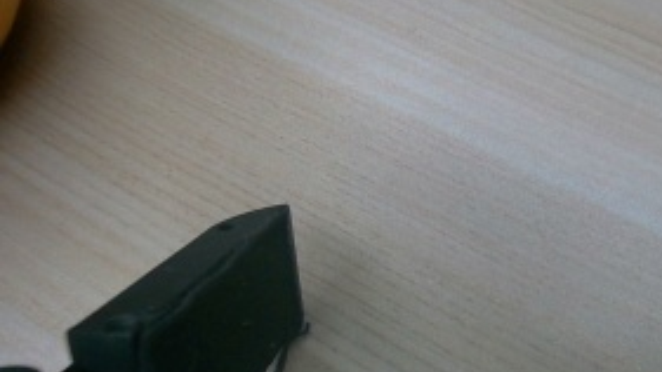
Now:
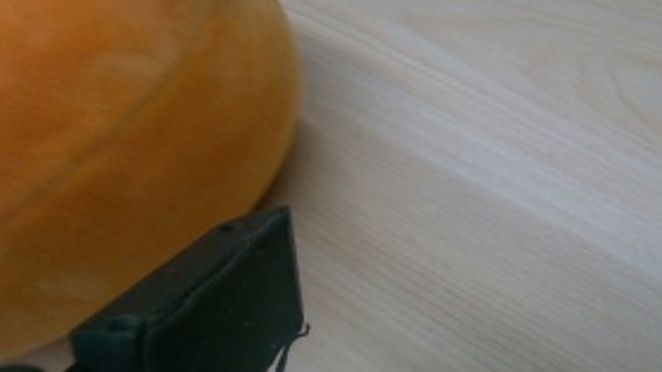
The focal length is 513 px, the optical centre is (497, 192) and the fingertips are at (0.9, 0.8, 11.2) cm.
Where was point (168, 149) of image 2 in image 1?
out of view
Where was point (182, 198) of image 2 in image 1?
out of view
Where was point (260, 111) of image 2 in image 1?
out of view
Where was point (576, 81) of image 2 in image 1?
out of view
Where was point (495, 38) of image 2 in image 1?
out of view
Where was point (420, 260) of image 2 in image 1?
[217, 167]
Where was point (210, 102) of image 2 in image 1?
out of view
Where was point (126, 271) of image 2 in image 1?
out of view
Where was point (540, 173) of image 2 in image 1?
[396, 52]
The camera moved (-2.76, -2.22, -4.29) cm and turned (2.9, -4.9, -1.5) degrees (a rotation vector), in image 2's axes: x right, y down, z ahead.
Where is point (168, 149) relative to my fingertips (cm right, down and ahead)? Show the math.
In image 1: out of view, so can't triangulate
Estimated depth ≈ 12.2 cm
Right of the camera = (x − centre x) × depth / focal length = (168 − 497) × 12.2 / 513 = -7.8 cm
Down from the camera = (y − centre y) × depth / focal length = (149 − 192) × 12.2 / 513 = -1.0 cm
Offset = (right, down, depth) − fingertips = (-7.8, -1.0, 12.2) − (0.9, 0.8, 11.2) = (-8.7, -1.8, 1.0) cm
Is that point where the fingertips would close? no
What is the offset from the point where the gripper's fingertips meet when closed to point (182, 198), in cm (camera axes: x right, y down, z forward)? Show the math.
In image 1: out of view, so can't triangulate
Estimated depth ≈ 11.9 cm
Right of the camera = (x − centre x) × depth / focal length = (182 − 497) × 11.9 / 513 = -7.3 cm
Down from the camera = (y − centre y) × depth / focal length = (198 − 192) × 11.9 / 513 = 0.1 cm
Offset = (right, down, depth) − fingertips = (-7.3, 0.1, 11.9) − (0.9, 0.8, 11.2) = (-8.2, -0.7, 0.7) cm
Is that point where the fingertips would close? no
